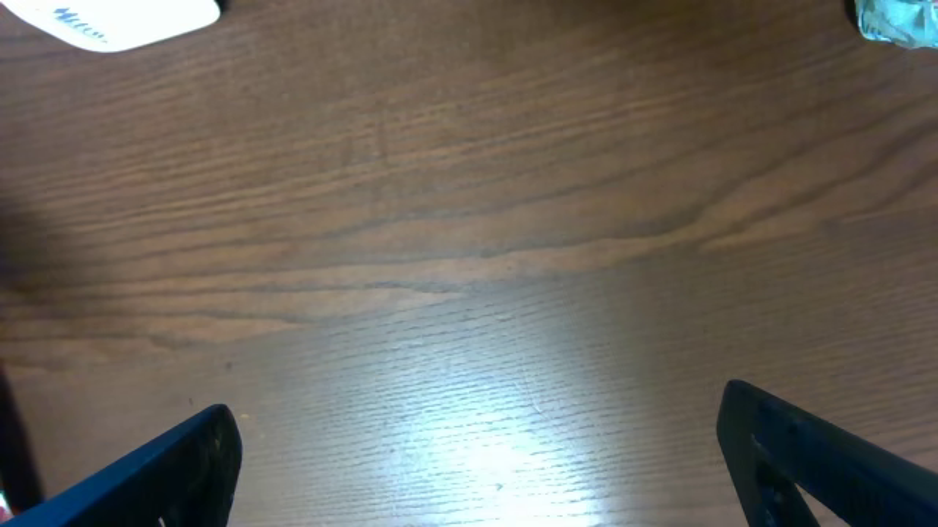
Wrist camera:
How far must the jaws travel forward to reach the level of the green packet (mm)? No need to be exact. Number only. 191
Quick one: lateral offset from the jaws to the green packet (mm)? No need to be exact. right: 213
